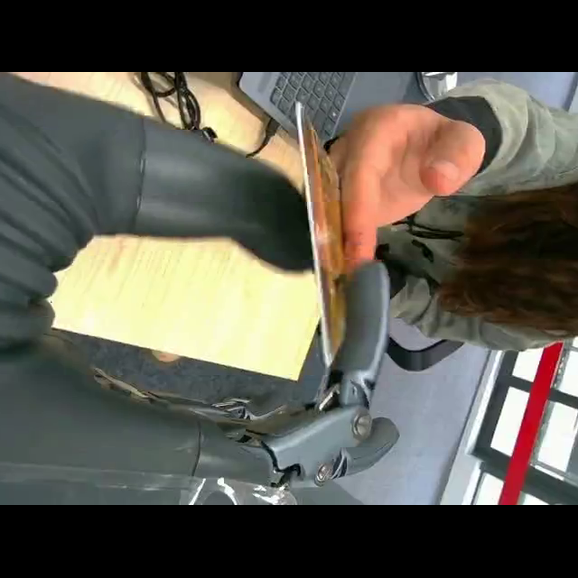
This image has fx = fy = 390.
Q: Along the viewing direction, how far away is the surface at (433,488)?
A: About 2.68 meters.
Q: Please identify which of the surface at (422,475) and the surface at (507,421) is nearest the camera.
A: That's the surface at (422,475).
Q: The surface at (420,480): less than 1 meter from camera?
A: no
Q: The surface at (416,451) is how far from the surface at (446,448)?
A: They're about 0.43 meters apart.
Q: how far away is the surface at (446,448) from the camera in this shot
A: The camera is 2.69 meters from the surface at (446,448).
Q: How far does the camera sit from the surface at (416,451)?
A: 2.41 meters, roughly.
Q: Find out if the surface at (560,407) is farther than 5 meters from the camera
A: no
